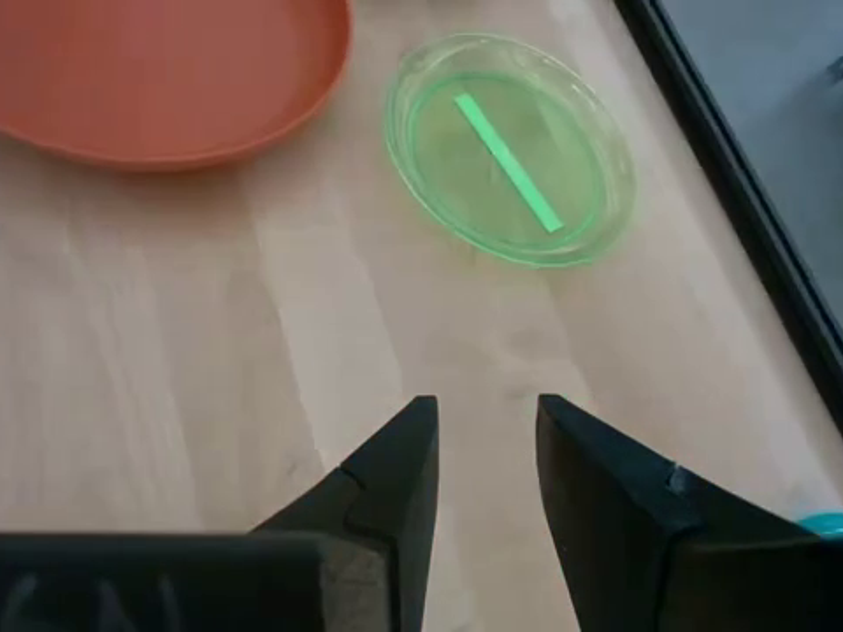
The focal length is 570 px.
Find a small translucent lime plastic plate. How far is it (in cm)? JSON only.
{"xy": [506, 143], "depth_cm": 33.4}
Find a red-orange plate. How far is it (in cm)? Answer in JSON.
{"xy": [139, 85], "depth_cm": 26.9}
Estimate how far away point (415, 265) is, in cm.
28.3
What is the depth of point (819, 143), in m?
2.043
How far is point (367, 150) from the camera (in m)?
0.300
